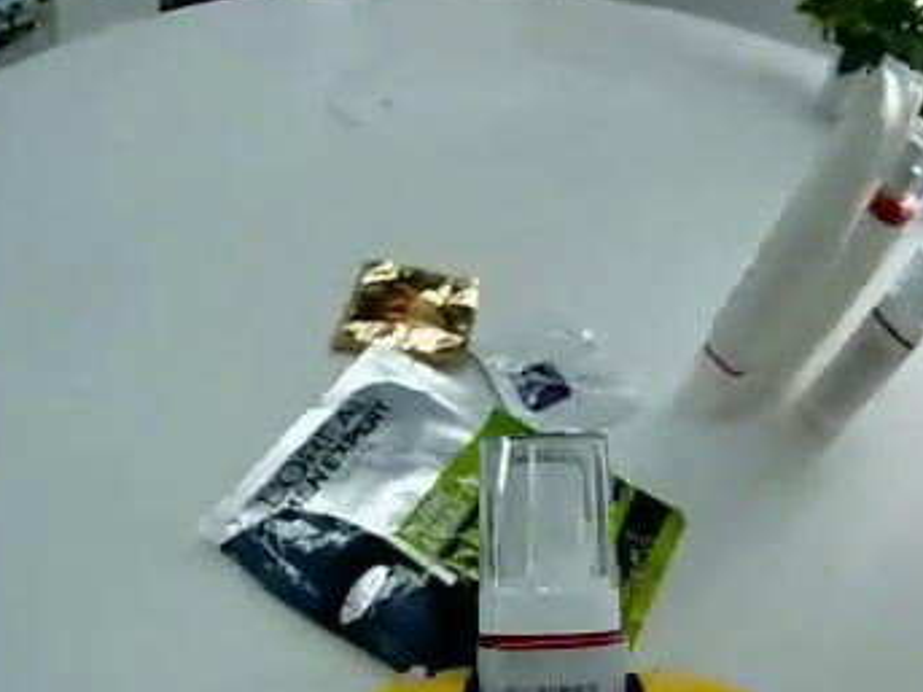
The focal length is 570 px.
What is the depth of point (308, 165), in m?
0.34
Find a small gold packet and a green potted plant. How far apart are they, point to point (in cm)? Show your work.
Small gold packet: pixel (415, 308), depth ≈ 27.4 cm
Green potted plant: pixel (900, 12), depth ≈ 59.8 cm
Gap in the image plane ≈ 91.8 cm
Depth gap = 59.8 − 27.4 = 32.4 cm
Distance = √(gap in the image plane² + depth gap²) = √(91.8² + 32.4²) = 97.3 cm
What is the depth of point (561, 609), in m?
0.10
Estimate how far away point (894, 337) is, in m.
0.22
